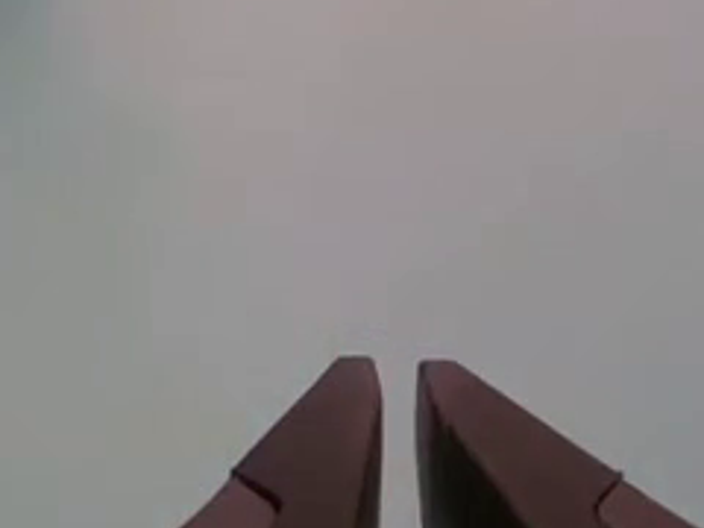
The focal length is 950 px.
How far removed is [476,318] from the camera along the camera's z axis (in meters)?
0.277

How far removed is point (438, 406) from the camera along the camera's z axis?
9.5 cm

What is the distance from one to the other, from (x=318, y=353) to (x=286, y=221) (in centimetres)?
6.3

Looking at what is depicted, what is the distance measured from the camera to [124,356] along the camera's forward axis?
274mm

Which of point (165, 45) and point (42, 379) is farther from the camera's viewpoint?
point (165, 45)

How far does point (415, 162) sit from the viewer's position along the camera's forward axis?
0.340m

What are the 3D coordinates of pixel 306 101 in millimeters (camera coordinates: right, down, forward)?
(-19, -65, 377)

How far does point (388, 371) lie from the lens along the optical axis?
10.39 inches

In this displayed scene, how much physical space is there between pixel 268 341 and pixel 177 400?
1.27 inches

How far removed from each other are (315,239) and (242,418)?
7.7 cm

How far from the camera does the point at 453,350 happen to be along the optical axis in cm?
26.8

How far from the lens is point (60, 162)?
1.170 feet

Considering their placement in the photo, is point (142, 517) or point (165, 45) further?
point (165, 45)

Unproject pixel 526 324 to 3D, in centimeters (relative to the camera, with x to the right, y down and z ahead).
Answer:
(4.9, 1.7, 27.4)

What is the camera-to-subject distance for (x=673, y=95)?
36.1cm

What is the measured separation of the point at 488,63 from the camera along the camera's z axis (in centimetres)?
39.1

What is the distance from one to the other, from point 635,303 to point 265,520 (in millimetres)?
228

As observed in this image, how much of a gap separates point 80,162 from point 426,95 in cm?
13.8

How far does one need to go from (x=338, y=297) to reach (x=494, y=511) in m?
0.211

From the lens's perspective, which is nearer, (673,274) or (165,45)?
(673,274)

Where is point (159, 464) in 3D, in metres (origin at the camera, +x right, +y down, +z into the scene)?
(-0.050, 0.052, 0.243)
